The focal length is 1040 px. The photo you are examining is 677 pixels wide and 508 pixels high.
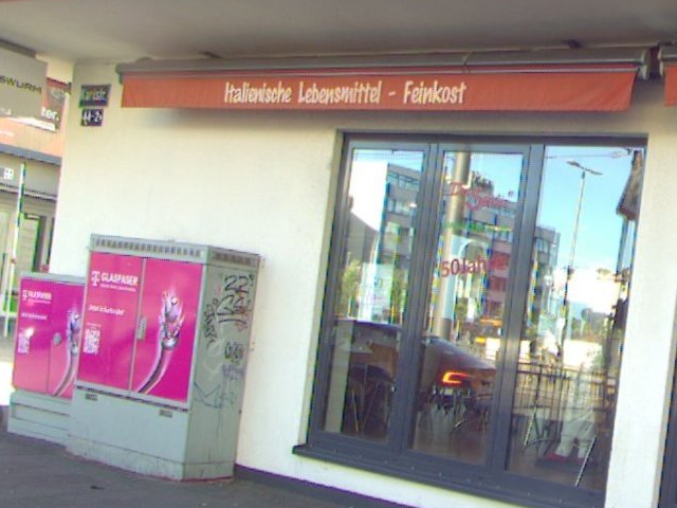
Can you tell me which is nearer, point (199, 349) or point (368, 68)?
point (368, 68)

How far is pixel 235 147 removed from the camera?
9026 millimetres

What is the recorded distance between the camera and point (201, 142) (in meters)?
9.32

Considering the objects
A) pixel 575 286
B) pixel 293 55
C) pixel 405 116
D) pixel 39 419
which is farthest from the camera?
pixel 575 286

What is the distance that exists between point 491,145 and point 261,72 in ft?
6.21

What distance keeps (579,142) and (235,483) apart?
12.5ft

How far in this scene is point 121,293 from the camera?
29.2 ft

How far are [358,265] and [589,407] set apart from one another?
2.16m

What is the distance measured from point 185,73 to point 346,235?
181 centimetres

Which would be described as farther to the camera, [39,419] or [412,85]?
[39,419]

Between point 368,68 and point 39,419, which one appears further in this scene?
point 39,419

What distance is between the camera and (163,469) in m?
8.34

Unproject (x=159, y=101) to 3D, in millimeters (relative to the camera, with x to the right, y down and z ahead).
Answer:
(-1349, -1145, 9057)

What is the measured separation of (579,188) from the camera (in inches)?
631

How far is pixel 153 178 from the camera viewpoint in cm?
968

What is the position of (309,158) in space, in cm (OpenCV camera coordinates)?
(-19, -70, 845)

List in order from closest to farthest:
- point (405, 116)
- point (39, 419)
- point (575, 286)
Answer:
point (405, 116) < point (39, 419) < point (575, 286)

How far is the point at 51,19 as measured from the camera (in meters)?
9.14

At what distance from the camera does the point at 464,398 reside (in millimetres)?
11066

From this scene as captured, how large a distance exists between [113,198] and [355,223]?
2.59m

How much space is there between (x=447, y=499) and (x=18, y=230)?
28.4 m

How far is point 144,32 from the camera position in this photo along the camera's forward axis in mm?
8828

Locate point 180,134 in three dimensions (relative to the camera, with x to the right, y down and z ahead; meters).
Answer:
(-1.26, -0.94, 9.50)
